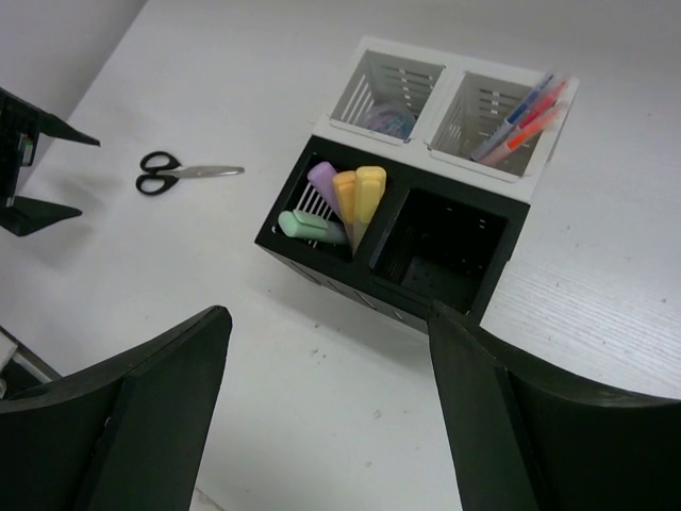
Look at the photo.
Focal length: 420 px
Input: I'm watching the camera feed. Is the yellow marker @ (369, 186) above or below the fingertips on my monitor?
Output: above
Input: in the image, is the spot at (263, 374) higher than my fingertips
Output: no
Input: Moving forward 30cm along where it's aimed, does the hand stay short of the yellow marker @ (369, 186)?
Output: no
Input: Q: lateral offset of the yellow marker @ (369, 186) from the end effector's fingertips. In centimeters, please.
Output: right: 2.7
